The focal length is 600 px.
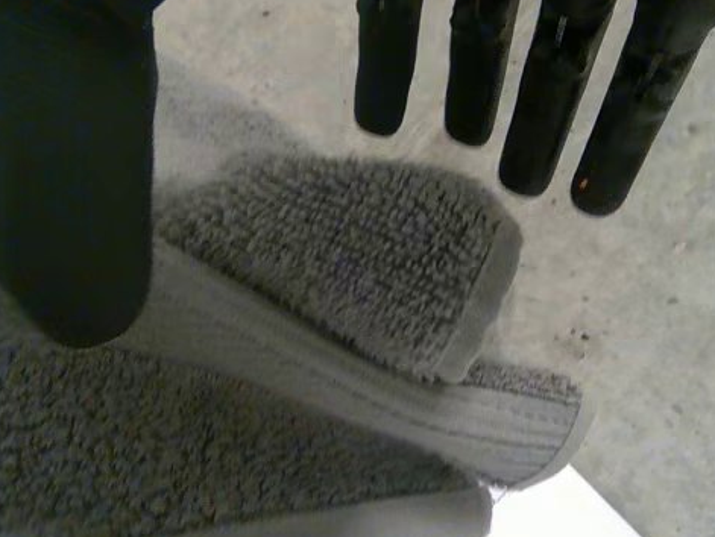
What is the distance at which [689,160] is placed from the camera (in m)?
0.43

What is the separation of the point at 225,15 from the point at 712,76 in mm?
447

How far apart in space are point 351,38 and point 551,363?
0.34 metres

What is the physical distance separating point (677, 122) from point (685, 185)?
0.05 metres

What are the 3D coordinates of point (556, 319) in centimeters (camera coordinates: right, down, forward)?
(15.5, 4.0, 46.0)

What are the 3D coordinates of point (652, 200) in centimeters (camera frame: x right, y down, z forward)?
(22.0, -5.0, 43.9)

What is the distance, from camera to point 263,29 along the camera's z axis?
59.1 cm

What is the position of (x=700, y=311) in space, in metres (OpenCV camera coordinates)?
(0.247, 0.031, 0.420)

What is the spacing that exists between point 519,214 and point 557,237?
0.04m

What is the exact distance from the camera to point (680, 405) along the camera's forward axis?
1.380ft

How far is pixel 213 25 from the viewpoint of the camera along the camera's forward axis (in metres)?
0.62

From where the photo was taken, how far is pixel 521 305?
472 mm

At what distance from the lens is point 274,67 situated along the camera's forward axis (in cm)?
58.4

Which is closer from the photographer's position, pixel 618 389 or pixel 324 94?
pixel 618 389

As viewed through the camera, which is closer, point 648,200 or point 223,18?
point 648,200

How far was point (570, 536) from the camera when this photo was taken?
0.33 metres

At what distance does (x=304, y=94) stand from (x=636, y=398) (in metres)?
0.39

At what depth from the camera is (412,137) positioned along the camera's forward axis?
0.52m

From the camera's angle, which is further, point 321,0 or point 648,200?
point 321,0

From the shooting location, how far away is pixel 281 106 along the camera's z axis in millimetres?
576

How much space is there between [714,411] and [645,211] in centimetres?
15.2
